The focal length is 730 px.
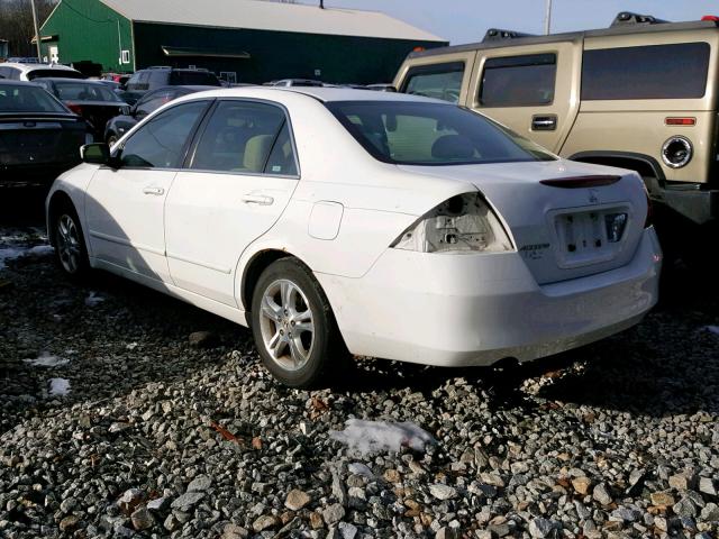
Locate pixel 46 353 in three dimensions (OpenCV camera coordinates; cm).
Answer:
(-186, 50, 437)

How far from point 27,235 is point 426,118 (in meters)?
5.02

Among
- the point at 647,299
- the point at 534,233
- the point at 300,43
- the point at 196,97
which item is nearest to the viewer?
the point at 534,233

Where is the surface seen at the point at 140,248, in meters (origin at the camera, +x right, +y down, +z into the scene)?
(-1.45, -0.14, 4.86)

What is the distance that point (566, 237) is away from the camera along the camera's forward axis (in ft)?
11.0

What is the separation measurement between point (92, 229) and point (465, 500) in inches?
145

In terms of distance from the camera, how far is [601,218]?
356 cm

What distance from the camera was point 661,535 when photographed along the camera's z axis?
271cm

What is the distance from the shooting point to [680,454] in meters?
3.30

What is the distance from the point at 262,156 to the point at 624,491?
247 centimetres

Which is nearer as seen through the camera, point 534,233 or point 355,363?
point 534,233

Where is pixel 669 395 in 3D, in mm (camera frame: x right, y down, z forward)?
(1651, 674, 3910)

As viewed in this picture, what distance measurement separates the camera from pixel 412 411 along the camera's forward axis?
365 centimetres

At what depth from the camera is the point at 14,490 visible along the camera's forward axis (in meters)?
2.89

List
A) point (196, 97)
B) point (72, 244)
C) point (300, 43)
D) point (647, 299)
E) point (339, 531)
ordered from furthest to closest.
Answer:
1. point (300, 43)
2. point (72, 244)
3. point (196, 97)
4. point (647, 299)
5. point (339, 531)

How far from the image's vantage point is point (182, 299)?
4.65 m

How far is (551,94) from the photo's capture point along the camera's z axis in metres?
6.13

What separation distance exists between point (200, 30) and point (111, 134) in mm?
30784

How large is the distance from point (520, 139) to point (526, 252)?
5.04 ft

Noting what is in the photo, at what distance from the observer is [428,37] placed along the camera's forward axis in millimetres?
51219

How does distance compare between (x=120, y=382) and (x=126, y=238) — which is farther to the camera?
(x=126, y=238)

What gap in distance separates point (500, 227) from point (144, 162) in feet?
9.28

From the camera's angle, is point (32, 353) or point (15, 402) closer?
point (15, 402)
